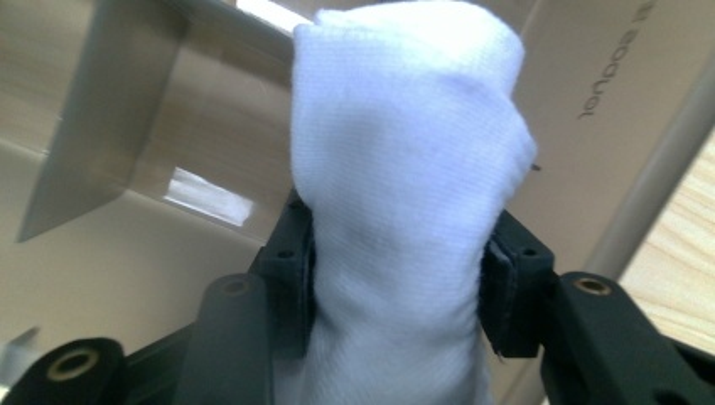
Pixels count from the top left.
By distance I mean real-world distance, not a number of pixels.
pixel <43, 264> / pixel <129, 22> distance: 6.6 centimeters.
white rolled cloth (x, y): <405, 194>
